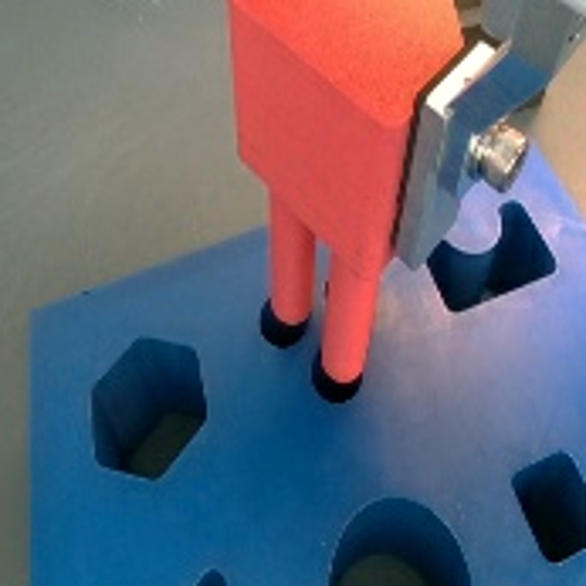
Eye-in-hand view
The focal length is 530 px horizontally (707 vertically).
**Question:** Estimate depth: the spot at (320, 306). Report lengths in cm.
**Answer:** 20.8 cm.

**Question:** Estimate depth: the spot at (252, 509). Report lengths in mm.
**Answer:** 174 mm.

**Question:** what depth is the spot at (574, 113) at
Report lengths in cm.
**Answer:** 32.2 cm.

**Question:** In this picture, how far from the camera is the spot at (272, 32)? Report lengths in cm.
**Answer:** 11.9 cm.

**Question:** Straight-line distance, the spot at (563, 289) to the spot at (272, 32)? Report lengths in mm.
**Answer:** 148 mm.

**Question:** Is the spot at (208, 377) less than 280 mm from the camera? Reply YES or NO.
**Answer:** YES.

